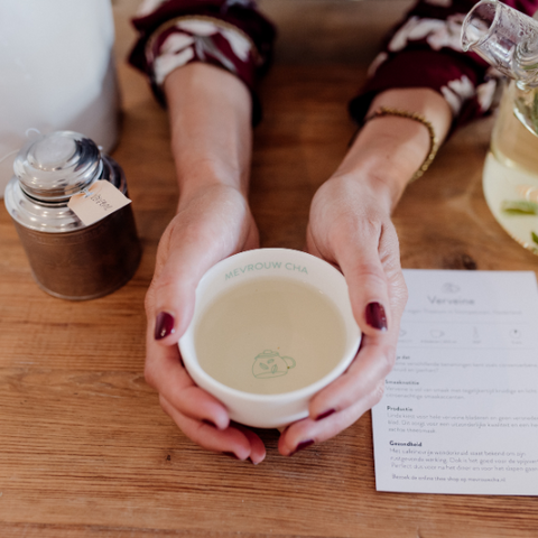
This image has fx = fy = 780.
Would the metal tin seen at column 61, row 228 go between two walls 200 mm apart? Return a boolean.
true

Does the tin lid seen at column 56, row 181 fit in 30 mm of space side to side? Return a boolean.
false

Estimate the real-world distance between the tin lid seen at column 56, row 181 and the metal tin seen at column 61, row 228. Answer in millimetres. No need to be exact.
30 mm

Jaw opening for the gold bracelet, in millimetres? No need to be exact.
53 mm

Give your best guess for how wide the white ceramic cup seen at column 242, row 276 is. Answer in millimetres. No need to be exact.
103 mm

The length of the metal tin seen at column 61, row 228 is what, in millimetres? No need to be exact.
105 mm

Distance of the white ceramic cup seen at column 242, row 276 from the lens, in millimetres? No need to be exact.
460 mm

